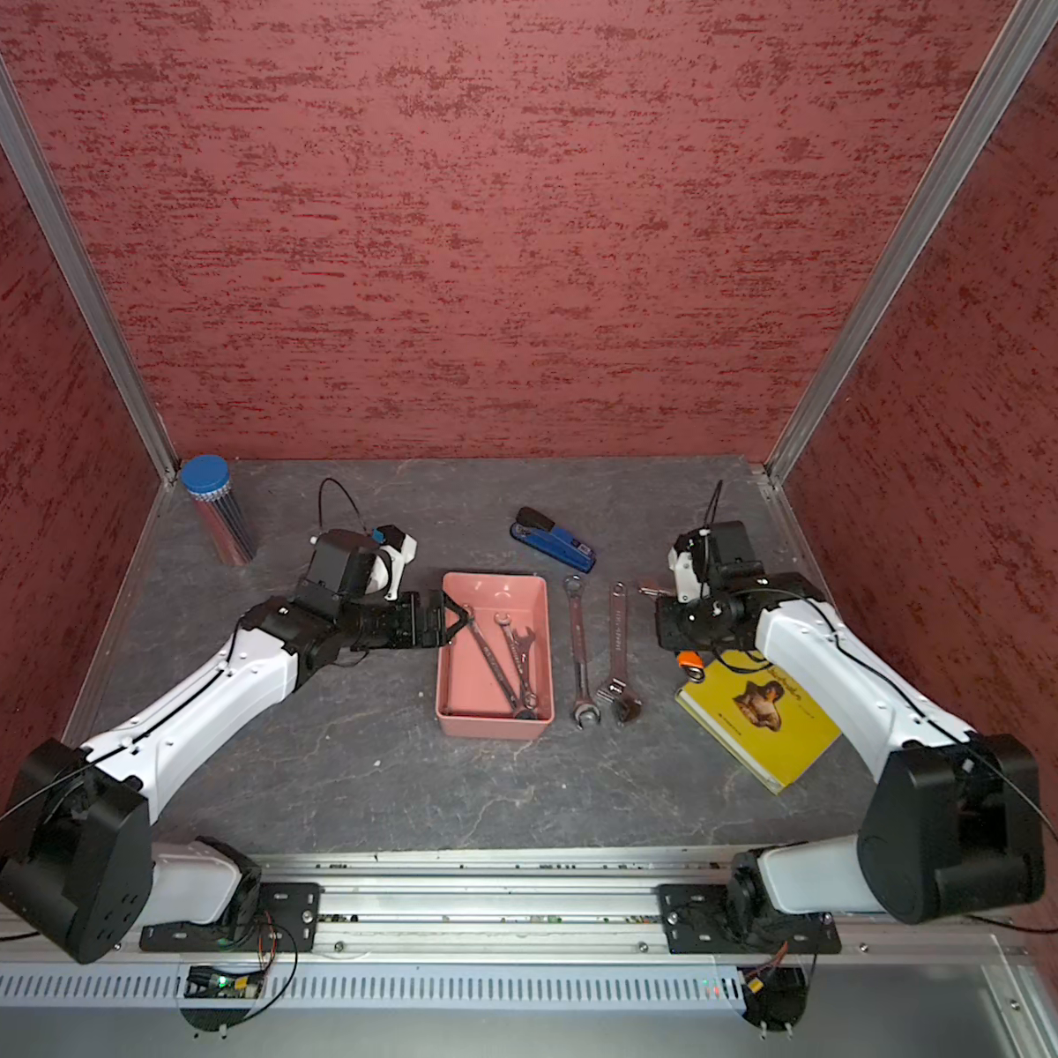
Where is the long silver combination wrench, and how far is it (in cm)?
(581, 702), 95.0 cm
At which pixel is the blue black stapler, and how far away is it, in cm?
(532, 527), 110.7 cm
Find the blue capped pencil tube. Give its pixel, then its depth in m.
(208, 479), 0.935 m
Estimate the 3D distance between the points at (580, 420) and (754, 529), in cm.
37.0
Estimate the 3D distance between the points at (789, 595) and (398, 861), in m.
0.572
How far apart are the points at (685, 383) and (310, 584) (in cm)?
80.1
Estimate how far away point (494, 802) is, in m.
0.844
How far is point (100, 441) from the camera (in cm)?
104.6
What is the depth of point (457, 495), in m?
1.193
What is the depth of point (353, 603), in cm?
70.3
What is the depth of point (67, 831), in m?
0.454
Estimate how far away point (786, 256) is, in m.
0.943
